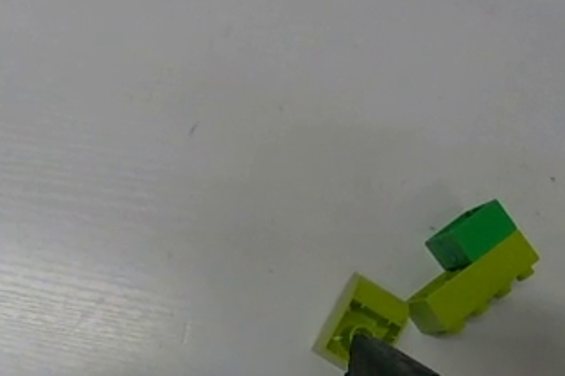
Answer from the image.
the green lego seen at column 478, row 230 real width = 22 millimeters
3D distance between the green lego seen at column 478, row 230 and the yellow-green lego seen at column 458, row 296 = 36 millimeters
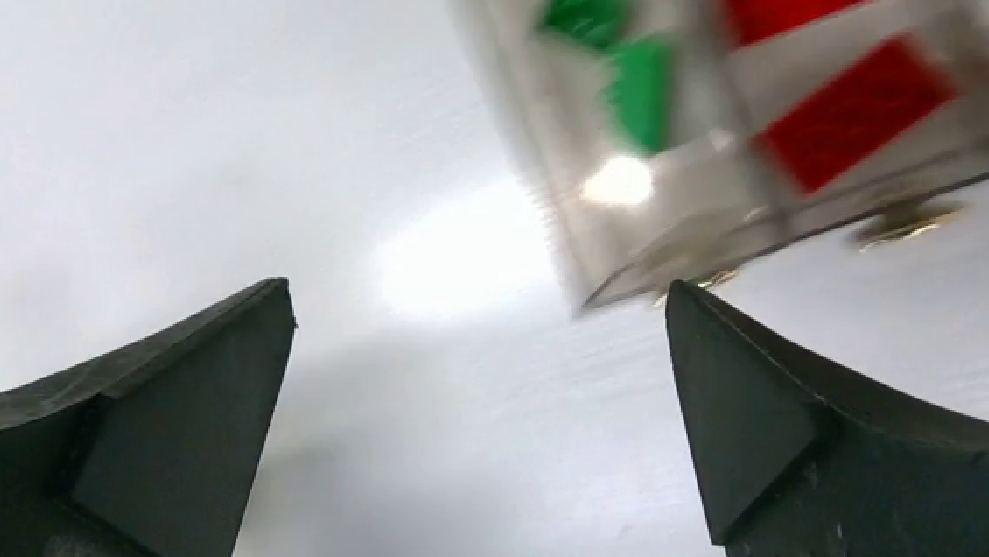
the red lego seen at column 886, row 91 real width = 31 millimeters
